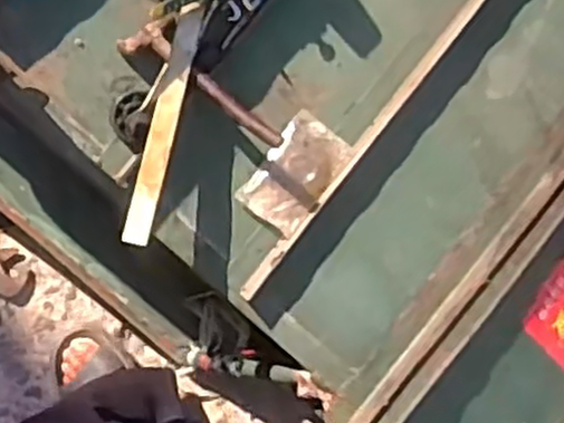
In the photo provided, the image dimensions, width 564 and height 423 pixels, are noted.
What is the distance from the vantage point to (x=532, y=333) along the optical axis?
1.138 meters

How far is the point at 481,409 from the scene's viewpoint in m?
1.141

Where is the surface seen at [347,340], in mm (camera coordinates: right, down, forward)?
(76, 156, 1051)

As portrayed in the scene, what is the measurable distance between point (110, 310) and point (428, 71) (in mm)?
575

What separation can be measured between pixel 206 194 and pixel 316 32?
0.776 ft

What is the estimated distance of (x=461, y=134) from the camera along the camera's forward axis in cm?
106.8

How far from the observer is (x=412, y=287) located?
3.489 feet

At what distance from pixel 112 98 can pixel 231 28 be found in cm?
16.2

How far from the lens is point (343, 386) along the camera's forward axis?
1051mm

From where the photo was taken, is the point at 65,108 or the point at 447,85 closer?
the point at 65,108

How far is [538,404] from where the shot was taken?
1.186 meters

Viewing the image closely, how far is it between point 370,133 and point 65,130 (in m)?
0.368

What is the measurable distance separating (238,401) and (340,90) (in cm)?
54.7

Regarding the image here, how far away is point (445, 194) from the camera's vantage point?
1060mm

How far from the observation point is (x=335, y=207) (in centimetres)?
101.4

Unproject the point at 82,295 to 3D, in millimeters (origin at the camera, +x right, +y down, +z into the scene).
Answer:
(-313, 129, 1262)

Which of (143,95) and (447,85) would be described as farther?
(447,85)

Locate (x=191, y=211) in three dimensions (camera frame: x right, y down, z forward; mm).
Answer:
(-108, -1, 961)

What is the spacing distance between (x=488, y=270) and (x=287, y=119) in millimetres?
312

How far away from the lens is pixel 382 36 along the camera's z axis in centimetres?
100.6
